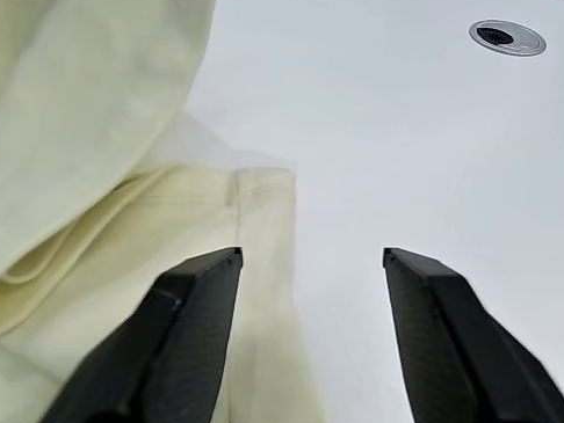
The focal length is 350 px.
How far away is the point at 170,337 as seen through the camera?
61mm

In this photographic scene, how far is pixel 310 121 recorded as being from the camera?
0.206 meters

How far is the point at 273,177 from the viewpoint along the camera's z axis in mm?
172

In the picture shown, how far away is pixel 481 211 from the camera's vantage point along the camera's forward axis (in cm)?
16.1

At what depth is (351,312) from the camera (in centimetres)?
12.7

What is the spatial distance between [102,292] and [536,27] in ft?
1.202

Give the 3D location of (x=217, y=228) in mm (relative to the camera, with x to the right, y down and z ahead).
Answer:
(-26, 7, 149)

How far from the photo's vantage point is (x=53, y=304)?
0.123 meters

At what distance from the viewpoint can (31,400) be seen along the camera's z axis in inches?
4.12

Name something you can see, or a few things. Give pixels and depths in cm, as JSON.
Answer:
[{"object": "stitched hem", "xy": [260, 180], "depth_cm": 16.9}]

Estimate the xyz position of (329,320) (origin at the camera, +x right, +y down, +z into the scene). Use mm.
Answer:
(17, 40, 125)

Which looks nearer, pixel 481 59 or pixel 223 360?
pixel 223 360

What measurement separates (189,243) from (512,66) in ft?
0.834

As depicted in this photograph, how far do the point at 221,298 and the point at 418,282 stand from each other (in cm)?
4.7

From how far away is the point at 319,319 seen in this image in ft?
0.411

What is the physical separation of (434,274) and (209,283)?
0.049 meters

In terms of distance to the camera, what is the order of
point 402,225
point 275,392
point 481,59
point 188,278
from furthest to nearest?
point 481,59 → point 402,225 → point 275,392 → point 188,278

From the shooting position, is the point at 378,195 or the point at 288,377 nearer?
the point at 288,377
